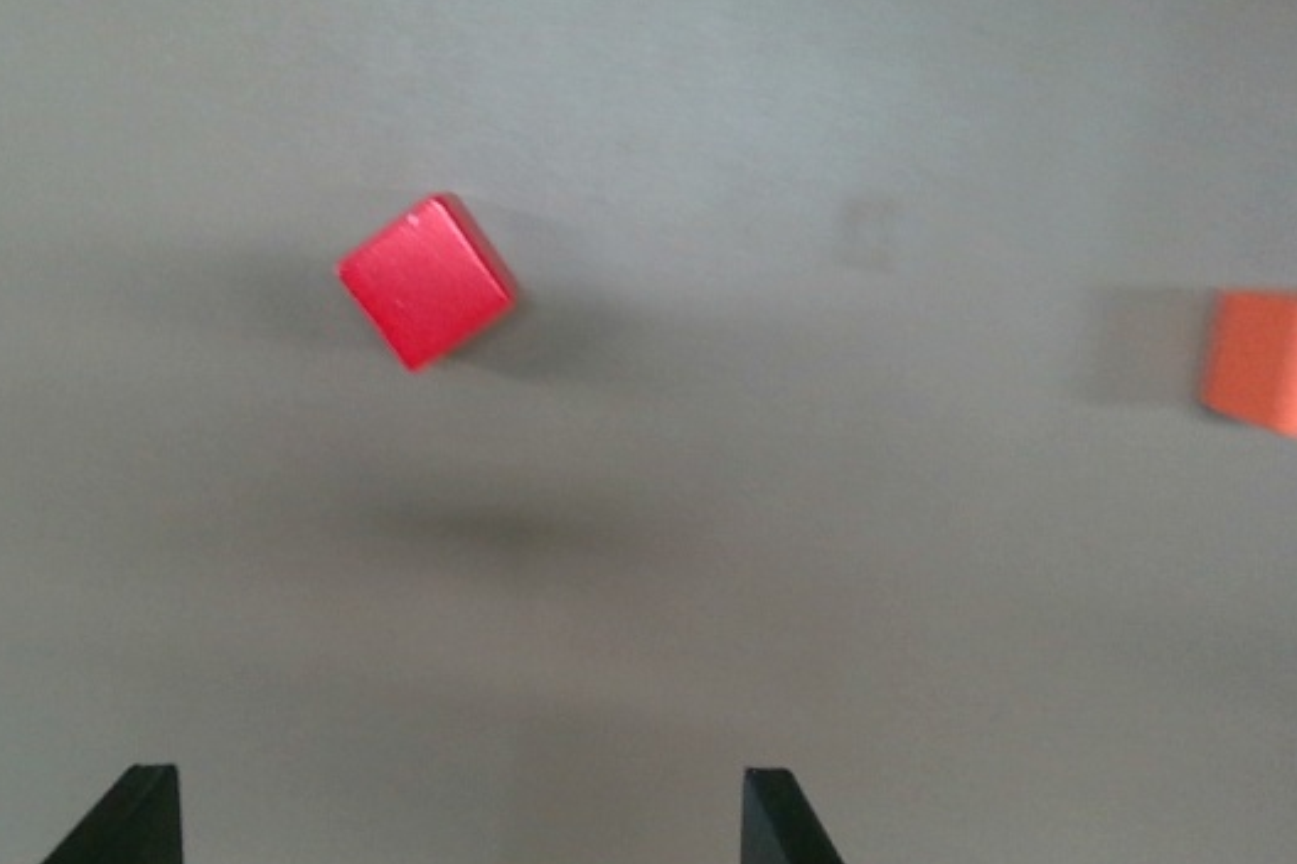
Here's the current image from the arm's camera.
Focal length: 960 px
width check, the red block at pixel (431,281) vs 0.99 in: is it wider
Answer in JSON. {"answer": true}
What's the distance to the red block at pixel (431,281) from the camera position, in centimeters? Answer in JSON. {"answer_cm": 35.4}
